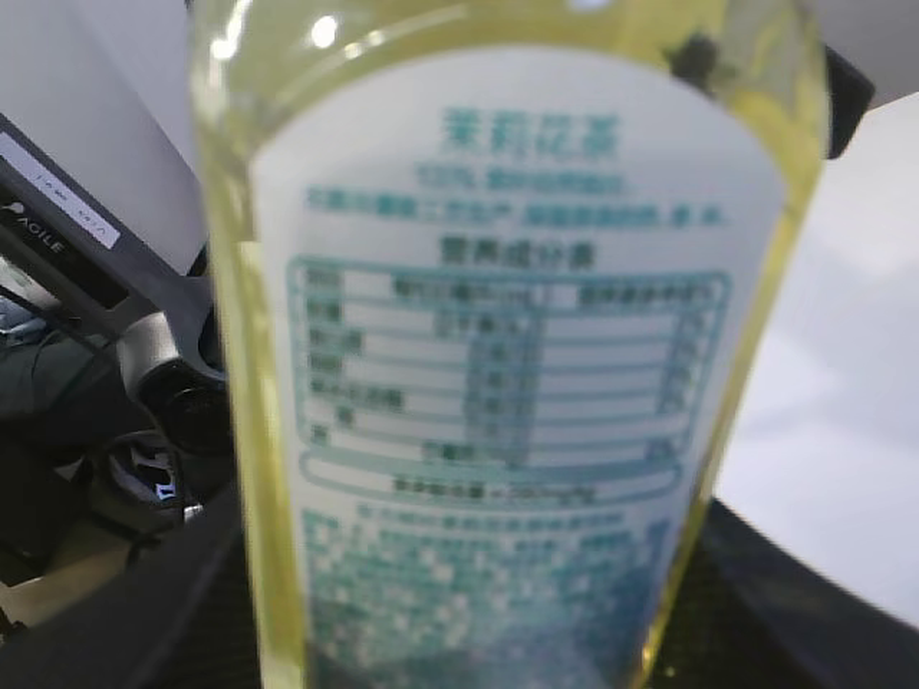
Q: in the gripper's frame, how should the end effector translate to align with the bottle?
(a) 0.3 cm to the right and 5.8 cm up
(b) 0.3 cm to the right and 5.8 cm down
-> a
